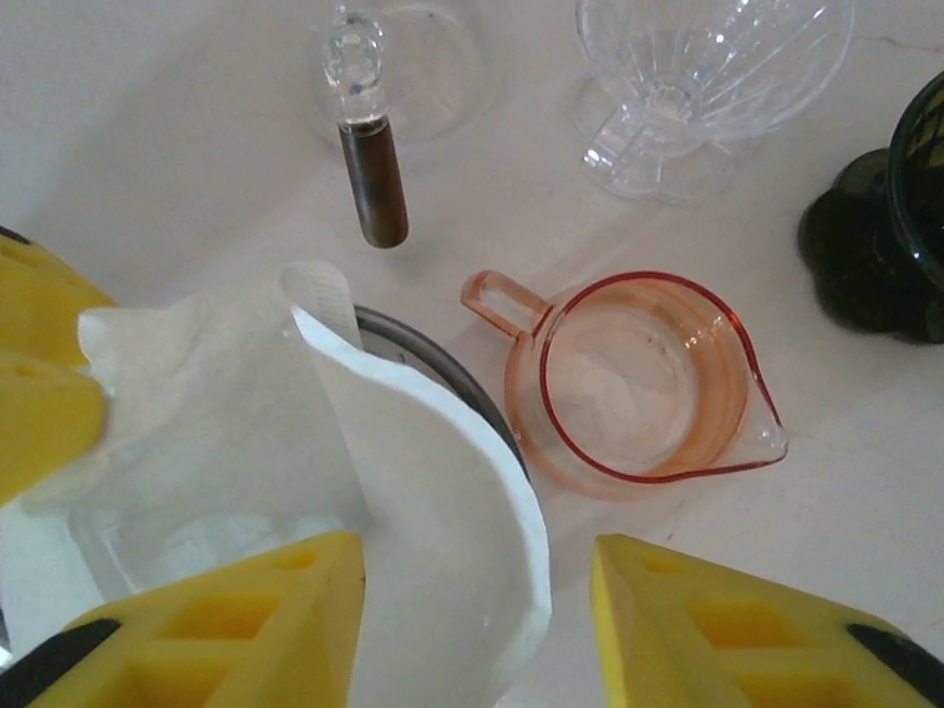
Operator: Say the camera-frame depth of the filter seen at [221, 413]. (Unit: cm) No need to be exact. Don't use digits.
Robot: Thirteen centimetres
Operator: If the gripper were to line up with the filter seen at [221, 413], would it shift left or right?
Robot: Left
